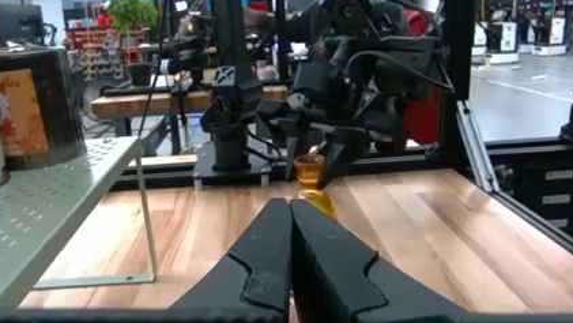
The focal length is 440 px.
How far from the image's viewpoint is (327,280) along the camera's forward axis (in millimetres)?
74

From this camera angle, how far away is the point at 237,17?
660mm

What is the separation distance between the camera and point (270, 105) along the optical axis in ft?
1.92

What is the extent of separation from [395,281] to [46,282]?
0.50 metres

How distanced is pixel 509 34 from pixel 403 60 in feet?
14.92

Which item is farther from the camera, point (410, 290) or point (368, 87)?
point (368, 87)

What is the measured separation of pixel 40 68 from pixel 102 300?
23.5cm

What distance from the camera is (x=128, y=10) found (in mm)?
2077

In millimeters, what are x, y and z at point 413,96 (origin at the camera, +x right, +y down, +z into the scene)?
(154, -80, 551)

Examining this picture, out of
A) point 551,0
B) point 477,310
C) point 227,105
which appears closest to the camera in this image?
point 477,310

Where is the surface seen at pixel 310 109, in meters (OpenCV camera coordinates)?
(0.029, -0.064, 0.546)

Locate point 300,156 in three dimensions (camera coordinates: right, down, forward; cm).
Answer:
(1.6, -0.7, 56.5)

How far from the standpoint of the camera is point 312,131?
566mm

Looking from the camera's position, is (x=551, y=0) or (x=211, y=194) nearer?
(x=211, y=194)

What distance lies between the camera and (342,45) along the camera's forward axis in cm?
55.1

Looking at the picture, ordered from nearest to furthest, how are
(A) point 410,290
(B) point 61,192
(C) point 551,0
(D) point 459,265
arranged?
(A) point 410,290 < (B) point 61,192 < (D) point 459,265 < (C) point 551,0

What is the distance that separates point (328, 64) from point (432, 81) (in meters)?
0.13

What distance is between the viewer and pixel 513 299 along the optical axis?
16.17 inches

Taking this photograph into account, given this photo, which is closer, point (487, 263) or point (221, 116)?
point (487, 263)

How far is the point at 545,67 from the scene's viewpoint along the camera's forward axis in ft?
15.49

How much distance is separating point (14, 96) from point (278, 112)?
322 millimetres

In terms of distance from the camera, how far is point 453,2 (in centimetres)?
67.1

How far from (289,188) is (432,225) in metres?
0.23
